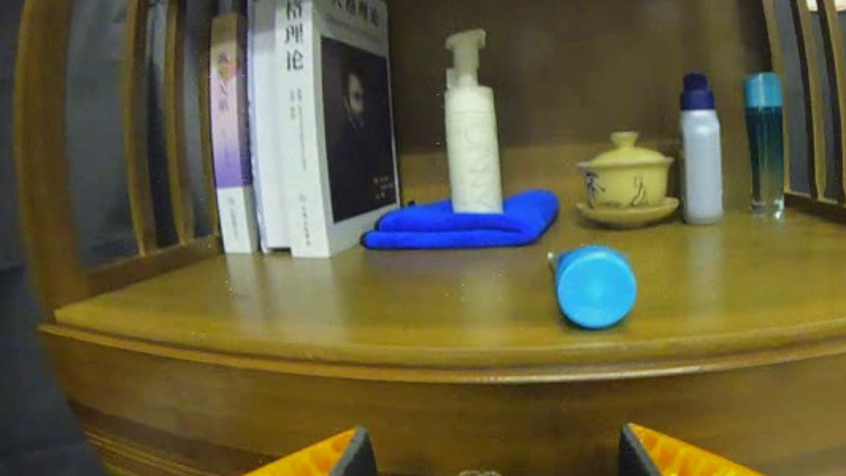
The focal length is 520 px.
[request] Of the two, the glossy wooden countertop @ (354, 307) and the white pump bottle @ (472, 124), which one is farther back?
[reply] the white pump bottle
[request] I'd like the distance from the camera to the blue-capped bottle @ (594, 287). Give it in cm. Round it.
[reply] 20 cm
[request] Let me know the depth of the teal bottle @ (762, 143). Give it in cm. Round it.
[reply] 41 cm
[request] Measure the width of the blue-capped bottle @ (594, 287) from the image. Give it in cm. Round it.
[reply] 3 cm
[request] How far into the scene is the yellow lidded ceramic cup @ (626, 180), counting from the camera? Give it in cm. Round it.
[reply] 40 cm
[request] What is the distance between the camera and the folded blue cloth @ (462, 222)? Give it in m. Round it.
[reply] 0.39 m
